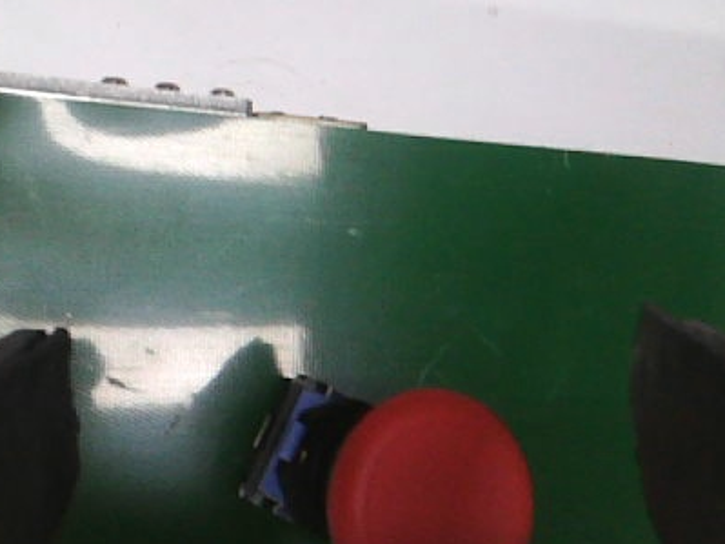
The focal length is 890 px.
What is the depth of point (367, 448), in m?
0.16
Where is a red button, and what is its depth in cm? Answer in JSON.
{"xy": [431, 490], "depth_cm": 16.3}
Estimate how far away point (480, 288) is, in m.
0.25
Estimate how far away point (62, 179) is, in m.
0.22
